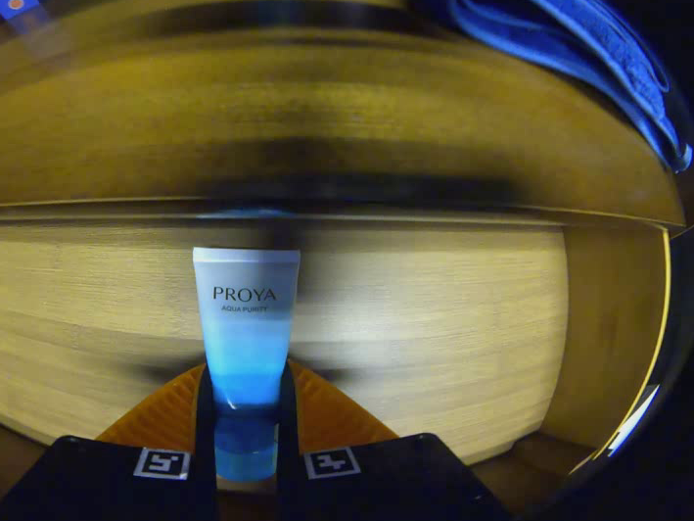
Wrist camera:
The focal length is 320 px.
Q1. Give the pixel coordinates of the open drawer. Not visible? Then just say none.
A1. x=400, y=318

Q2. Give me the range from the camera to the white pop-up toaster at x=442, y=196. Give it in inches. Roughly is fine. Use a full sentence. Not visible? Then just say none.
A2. none

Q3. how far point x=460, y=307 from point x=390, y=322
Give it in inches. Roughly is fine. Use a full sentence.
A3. Going straight from point x=460, y=307 to point x=390, y=322 covers 2 inches.

